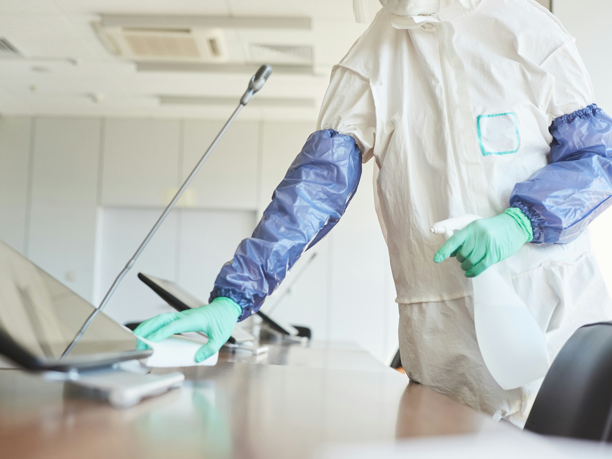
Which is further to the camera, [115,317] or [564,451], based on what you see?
[115,317]

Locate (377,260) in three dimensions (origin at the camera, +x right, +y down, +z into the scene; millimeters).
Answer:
(749, 319, 5305)

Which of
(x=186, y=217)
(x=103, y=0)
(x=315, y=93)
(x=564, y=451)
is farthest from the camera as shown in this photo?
(x=186, y=217)

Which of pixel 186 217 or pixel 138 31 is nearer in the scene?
pixel 138 31

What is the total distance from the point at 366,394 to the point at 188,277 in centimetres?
482

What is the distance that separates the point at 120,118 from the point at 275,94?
1.85 m

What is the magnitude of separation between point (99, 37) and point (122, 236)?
98.0 inches

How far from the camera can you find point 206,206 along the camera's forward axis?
540 cm

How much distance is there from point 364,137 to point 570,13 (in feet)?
3.85

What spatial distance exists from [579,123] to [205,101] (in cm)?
415

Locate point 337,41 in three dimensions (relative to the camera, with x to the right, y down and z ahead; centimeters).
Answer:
(22, -132, 359)

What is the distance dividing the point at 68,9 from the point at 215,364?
9.88 ft

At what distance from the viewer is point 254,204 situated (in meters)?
5.40

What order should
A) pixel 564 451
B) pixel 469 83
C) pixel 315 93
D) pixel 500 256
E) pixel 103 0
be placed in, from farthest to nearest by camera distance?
pixel 315 93, pixel 103 0, pixel 469 83, pixel 500 256, pixel 564 451

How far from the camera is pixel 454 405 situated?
71cm

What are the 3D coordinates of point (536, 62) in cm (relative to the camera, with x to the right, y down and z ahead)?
(46, -33, 102)

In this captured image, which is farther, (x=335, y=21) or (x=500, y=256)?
(x=335, y=21)

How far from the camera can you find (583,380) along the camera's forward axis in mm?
628

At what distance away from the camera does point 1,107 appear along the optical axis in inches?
205

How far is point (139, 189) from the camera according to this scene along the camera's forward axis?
213 inches

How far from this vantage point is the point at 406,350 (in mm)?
1055

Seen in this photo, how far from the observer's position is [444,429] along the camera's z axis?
0.54 metres

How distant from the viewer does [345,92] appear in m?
1.16
